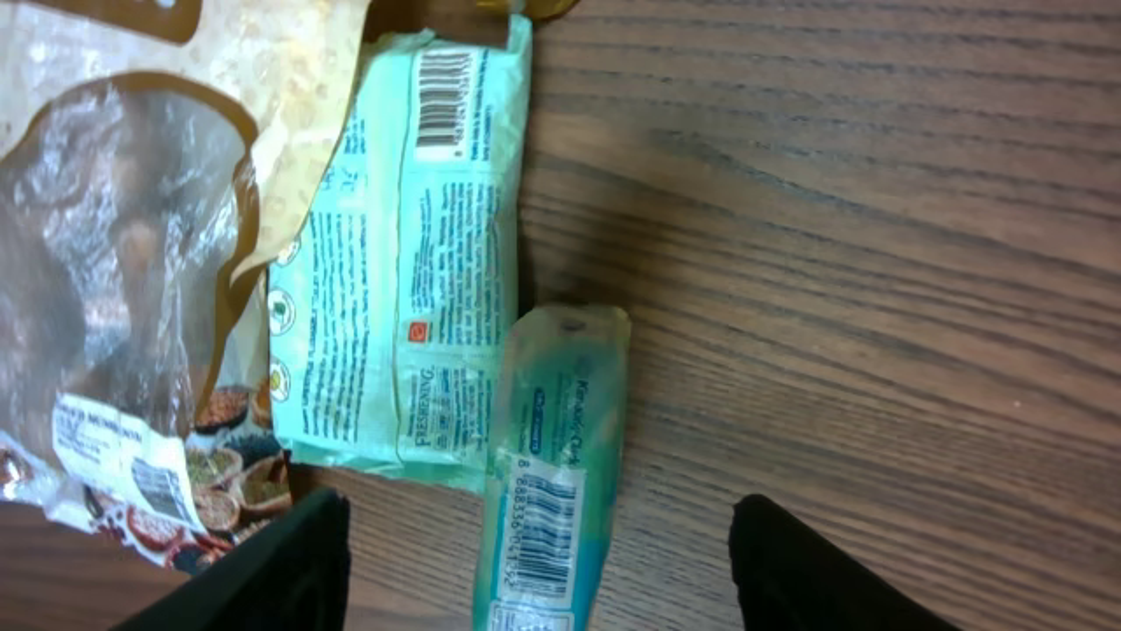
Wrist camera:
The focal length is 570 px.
Who's farther from the camera here, the teal packet at x=557, y=421 or the mint-green pack at x=394, y=274? -> The mint-green pack.
Before I pick it up, is the mint-green pack at x=394, y=274 wider than 3 centimetres? Return a boolean. -> True
Before I go further, how long is the mint-green pack at x=394, y=274? Round it. Write numbers in words. -> Twelve centimetres.
Where along the depth axis is the snack bag at x=172, y=106, counting from the camera? Round it. Write numbers in words. -> Fifteen centimetres.
